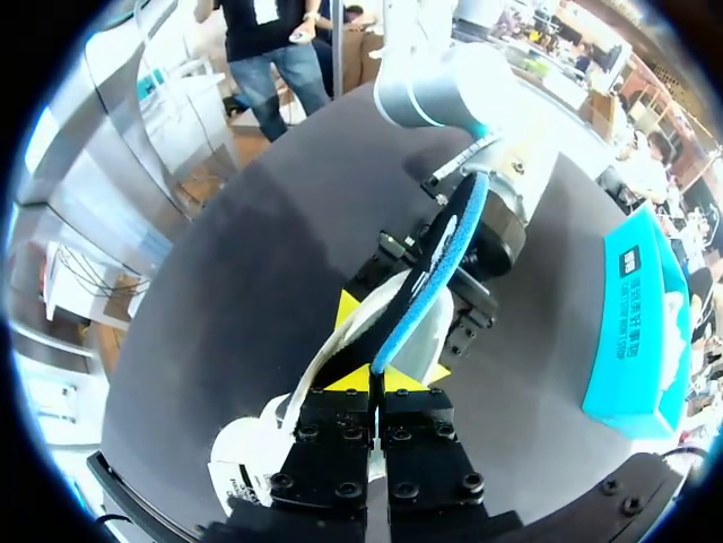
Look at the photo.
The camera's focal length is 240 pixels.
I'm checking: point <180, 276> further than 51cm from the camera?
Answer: nope
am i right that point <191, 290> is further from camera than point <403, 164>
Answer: nope
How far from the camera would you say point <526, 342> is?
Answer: approx. 25.0cm
